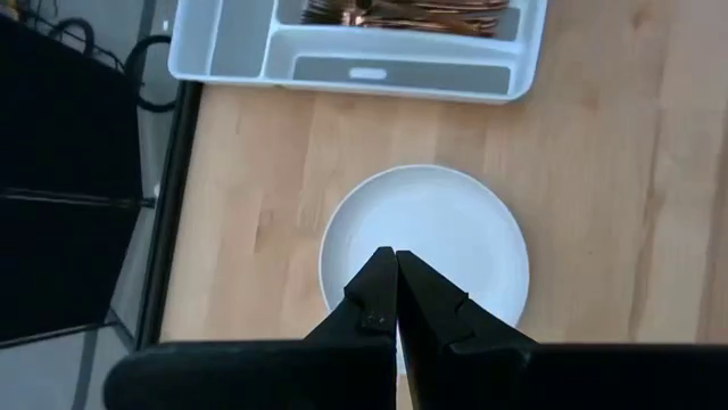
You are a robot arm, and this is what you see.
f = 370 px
(1) closer to camera: point [213, 163] or point [466, 333]? Format: JSON
Solution: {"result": "point [466, 333]"}
(2) Need depth of point [65, 244] from the camera. (Unit: cm) Format: JSON
Solution: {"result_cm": 124.5}
(3) If I'm looking through this camera, how far away is point [51, 230] in cm? Format: JSON
Solution: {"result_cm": 119.3}
(4) Point [121, 149] and point [51, 230]: distance in cm? Format: JSON
Solution: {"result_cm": 37.6}
(5) Is point [121, 149] out past 100 cm from the camera? Format: JSON
Solution: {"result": true}
